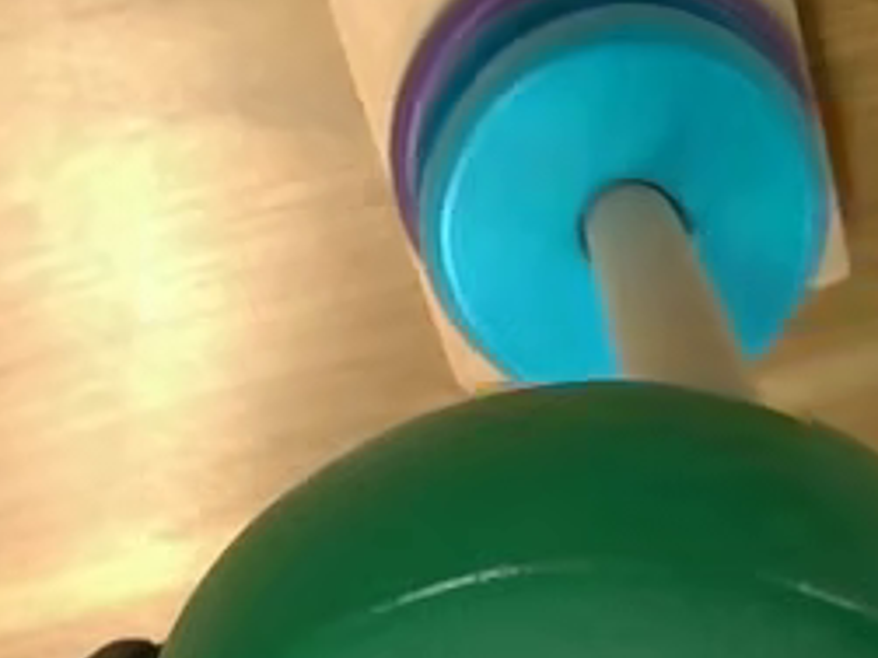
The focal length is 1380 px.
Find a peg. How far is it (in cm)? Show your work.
Location: (666, 288)
Edge pixels: (610, 321), (707, 282)
Size in pixels = sqrt((707 - 610)^2 + (321 - 282)^2) = 105 px
Physical size ≈ 1.3 cm
Distance from the camera = focal length * physical size / size in pixels = 1380 * 1.3 / 105 = 17.1 cm
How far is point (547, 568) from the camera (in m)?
0.073
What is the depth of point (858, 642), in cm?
7.3
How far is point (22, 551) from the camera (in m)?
0.303
